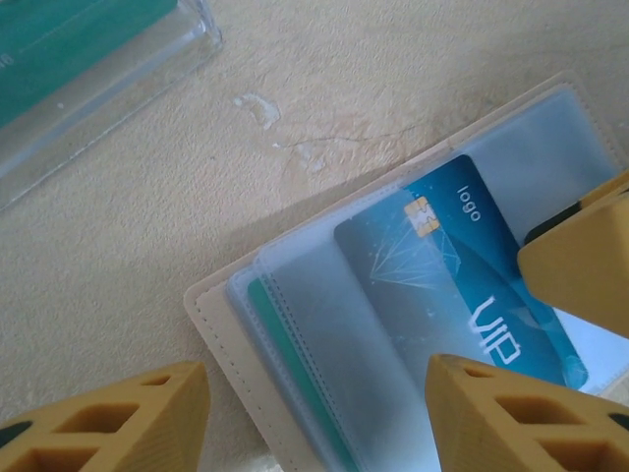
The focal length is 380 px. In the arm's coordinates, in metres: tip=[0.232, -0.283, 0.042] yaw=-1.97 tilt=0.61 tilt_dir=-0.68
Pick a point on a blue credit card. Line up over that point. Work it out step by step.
Blue credit card: at (430, 253)
Spot straight below the gripper: (303, 361)
Gap right in the image ≈ 0.038 m
Gap up in the image ≈ 0.030 m
Image right, in the arm's axes = (cos(yaw), sin(yaw)) = (cos(-1.97), sin(-1.97)) = (-0.389, -0.921)
Image up, in the arm's axes = (-sin(yaw), cos(yaw)) = (0.921, -0.389)
Move = gap right × image right + gap up × image up = 0.038 × (-0.389, -0.921) + 0.030 × (0.921, -0.389) = (0.013, -0.047) m
New position = tip + move = (0.232, -0.283) + (0.013, -0.047) = (0.245, -0.330) m
Length of the move = √(0.013² + (-0.047)²) = 0.049 m
Already lined up (within 0.02 m)? 0.049 ≥ 0.02, so no
